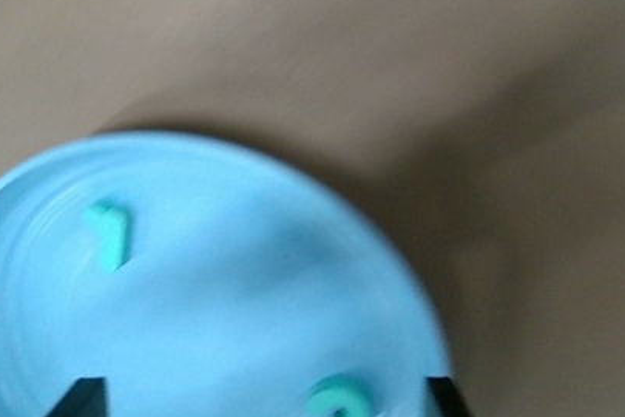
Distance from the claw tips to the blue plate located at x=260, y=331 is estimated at 7 centimeters.
